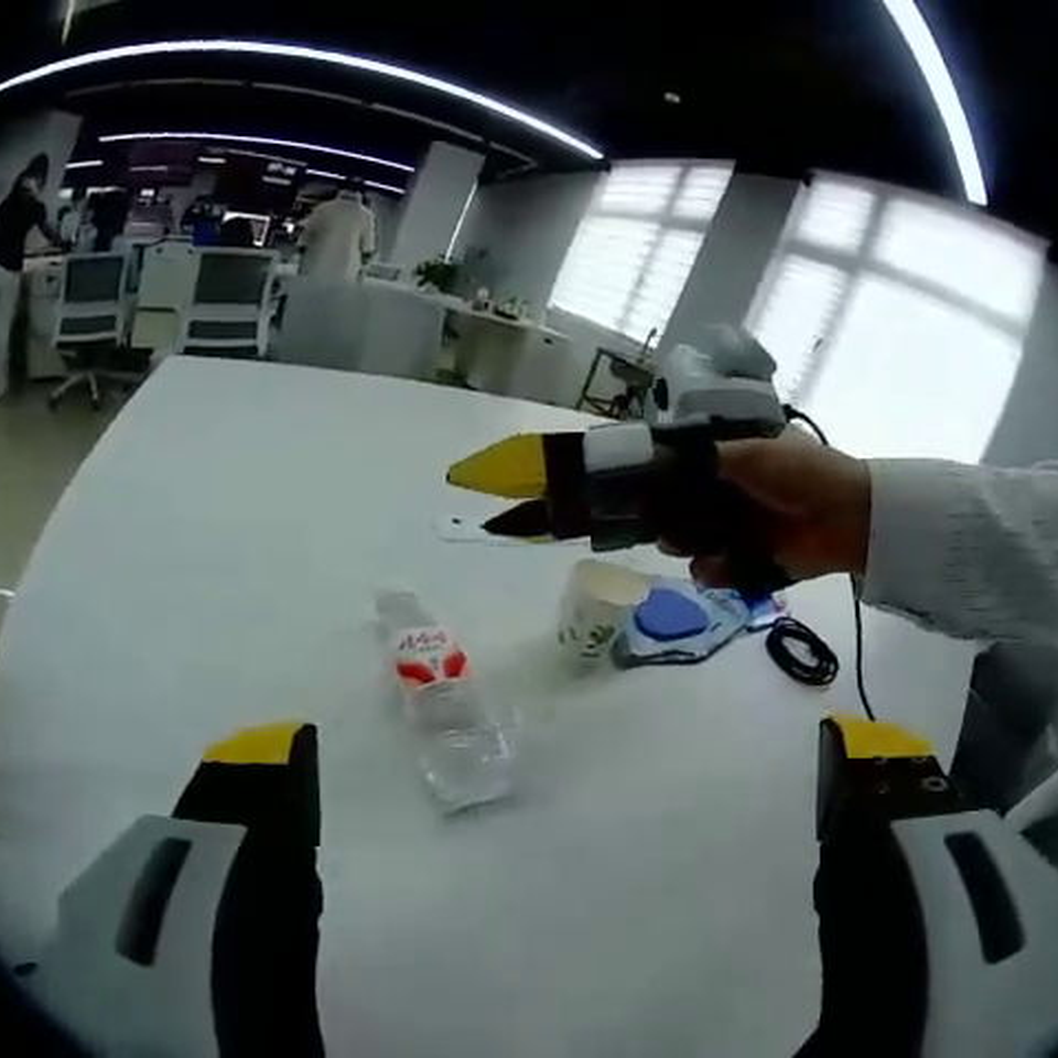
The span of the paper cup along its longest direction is 3.5 inches.
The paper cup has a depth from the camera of 14.5 inches.
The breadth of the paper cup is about 2.1 inches.
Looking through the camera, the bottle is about 9.5 inches away.
